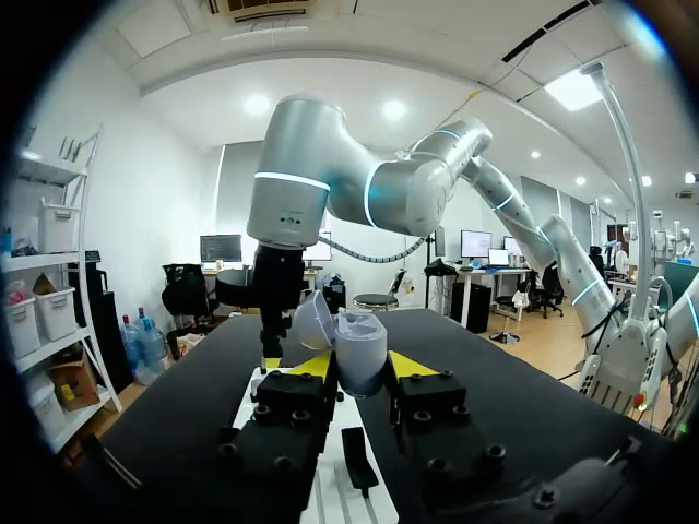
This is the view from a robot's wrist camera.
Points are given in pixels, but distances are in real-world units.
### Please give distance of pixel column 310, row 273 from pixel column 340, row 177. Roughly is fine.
About 7 ft.

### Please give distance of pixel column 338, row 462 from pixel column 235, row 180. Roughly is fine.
About 11 ft.

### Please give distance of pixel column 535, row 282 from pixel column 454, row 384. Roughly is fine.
About 12 ft.

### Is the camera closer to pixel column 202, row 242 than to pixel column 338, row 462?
No.

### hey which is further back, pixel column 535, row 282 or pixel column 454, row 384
Pixel column 535, row 282.

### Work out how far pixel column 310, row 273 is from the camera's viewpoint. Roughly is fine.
About 7 ft.

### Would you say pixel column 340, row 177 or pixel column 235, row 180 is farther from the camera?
Pixel column 235, row 180.

